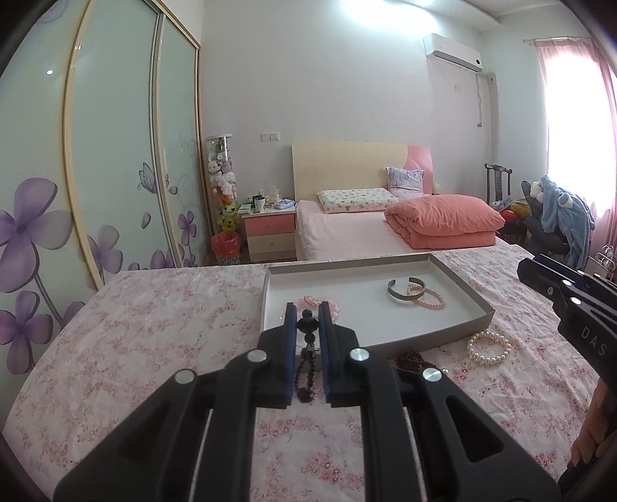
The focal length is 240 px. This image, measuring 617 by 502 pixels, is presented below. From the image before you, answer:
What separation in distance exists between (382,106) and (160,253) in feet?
7.702

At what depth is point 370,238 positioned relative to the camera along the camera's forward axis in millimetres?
1388

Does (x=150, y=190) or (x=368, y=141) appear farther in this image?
(x=368, y=141)

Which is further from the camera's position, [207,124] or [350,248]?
[207,124]

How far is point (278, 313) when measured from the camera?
13.56 inches

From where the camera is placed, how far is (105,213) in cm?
77.8

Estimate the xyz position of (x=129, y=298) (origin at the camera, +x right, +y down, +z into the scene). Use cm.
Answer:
(-36.3, 9.5, 37.5)

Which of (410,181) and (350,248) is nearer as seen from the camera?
(350,248)

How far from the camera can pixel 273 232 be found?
202.4 centimetres

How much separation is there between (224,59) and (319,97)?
3.435 ft

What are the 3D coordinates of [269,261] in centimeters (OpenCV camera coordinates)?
(-34.2, 8.8, 212.5)

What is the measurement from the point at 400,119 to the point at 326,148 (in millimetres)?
894

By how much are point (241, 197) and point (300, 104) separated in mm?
1080

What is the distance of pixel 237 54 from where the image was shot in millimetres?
1633

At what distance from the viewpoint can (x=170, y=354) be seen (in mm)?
261

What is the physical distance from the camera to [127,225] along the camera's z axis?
0.959 meters

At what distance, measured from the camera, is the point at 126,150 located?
901 mm
